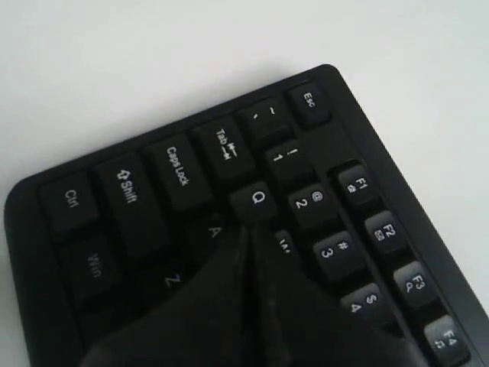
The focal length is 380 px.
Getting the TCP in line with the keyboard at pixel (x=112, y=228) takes five centimetres left and one centimetre up.
